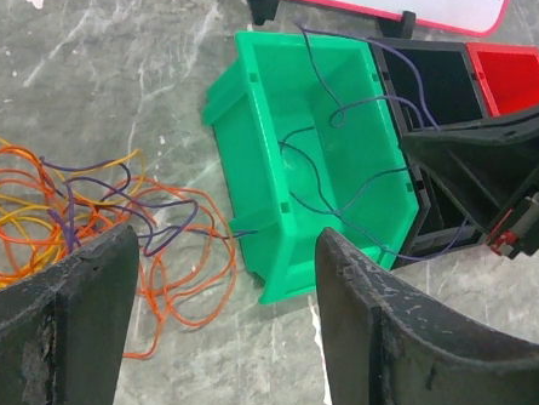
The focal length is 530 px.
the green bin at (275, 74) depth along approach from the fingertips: 9 inches
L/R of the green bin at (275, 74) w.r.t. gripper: Right
